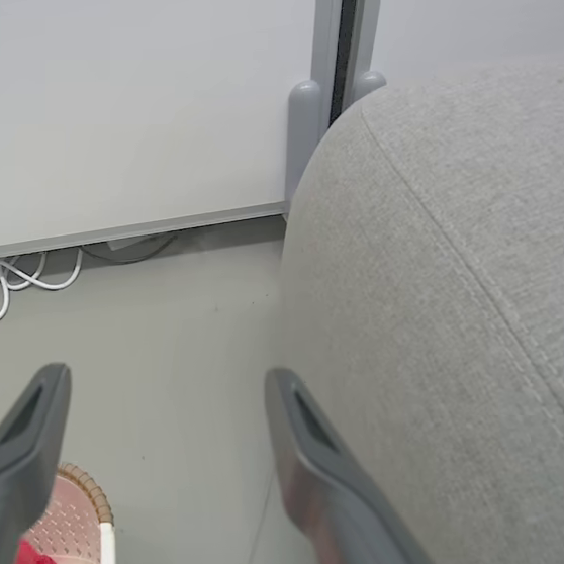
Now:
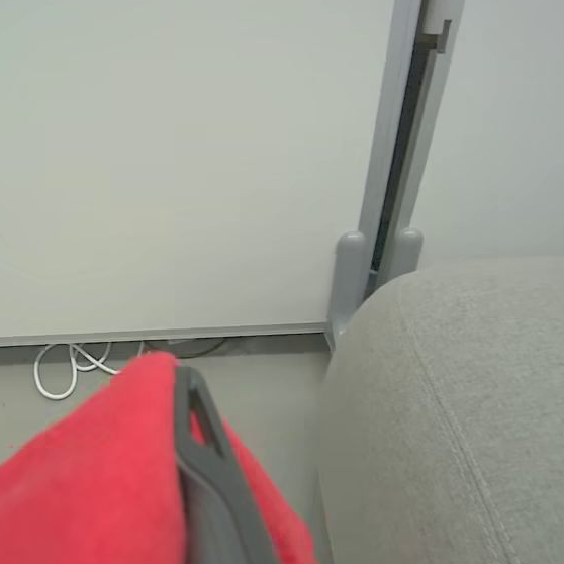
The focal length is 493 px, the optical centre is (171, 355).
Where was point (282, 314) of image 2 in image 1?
[232, 197]
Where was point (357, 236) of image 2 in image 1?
[310, 86]
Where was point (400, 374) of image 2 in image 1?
[375, 197]
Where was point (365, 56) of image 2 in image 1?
out of view
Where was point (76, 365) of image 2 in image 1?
[7, 284]
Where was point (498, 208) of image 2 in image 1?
[470, 38]
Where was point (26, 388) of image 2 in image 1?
out of view
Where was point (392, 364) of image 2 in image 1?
[363, 188]
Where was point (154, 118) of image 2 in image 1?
out of view
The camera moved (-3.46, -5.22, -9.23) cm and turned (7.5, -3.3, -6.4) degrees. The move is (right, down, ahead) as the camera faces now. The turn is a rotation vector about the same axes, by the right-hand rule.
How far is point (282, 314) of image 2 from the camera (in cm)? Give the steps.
Match in image 1: (232, 197)
Lens distortion: small
Without the rotation = (232, 197) rotated by (-7.5, 3.3, 6.4) degrees = (272, 273)
Parallax in y = 273 - 314 = -41 px
Pixels from centre = 273 - 355 = -82 px
Depth = (focal length × move down - pixels from centre × move ahead) / parallax = (493 × (-5.22) - (-82) × (-9.23)) / (-41) = (-2573.46 - 756.86) / (-41) = -3330.32 / (-41) = 81.2 cm
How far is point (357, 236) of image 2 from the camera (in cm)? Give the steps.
Match in image 1: (310, 86)
Lens distortion: small
Without the rotation = (310, 86) rotated by (-7.5, 3.3, 6.4) degrees = (357, 178)
Parallax in y = 178 - 236 = -58 px
Pixels from centre = 178 - 355 = -177 px
Depth = (focal length × move down - pixels from centre × move ahead) / parallax = (493 × (-5.22) - (-177) × (-9.23)) / (-58) = (-2573.46 - 1633.71) / (-58) = -4207.17 / (-58) = 72.5 cm
